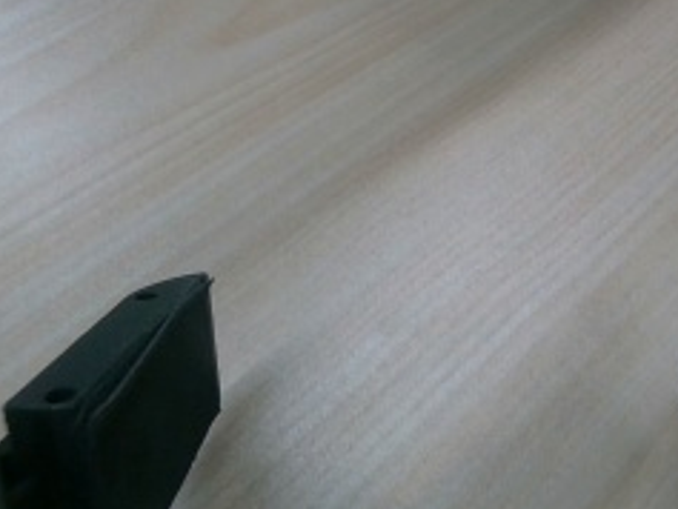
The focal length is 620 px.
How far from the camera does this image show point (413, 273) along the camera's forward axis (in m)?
0.12

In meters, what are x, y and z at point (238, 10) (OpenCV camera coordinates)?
(-0.026, -0.065, 0.171)

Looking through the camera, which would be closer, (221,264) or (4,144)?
(221,264)

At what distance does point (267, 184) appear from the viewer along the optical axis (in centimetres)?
13.9

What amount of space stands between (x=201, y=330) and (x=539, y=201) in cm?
8.0

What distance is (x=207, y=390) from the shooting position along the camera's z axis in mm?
106

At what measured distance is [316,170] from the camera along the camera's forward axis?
14.1 cm

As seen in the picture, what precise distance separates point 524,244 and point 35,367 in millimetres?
97

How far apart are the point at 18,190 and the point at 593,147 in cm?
12.9

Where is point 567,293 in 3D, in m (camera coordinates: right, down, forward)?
(0.046, 0.008, 0.121)

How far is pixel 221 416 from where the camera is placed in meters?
0.11

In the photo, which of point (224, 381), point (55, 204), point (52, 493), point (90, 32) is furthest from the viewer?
point (90, 32)

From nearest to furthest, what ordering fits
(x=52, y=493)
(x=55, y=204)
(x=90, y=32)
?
(x=52, y=493) < (x=55, y=204) < (x=90, y=32)

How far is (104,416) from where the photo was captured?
6.7 centimetres

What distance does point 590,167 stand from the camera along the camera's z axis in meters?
0.14

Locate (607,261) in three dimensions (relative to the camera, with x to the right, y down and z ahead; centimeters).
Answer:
(5.6, 0.1, 12.4)

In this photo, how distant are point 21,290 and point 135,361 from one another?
6.6cm

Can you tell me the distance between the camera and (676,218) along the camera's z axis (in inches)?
5.09

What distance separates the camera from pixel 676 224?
0.13m

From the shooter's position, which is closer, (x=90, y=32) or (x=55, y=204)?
(x=55, y=204)

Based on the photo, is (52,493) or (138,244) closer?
(52,493)

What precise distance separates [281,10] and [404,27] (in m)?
0.03

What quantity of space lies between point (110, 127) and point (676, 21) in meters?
0.15
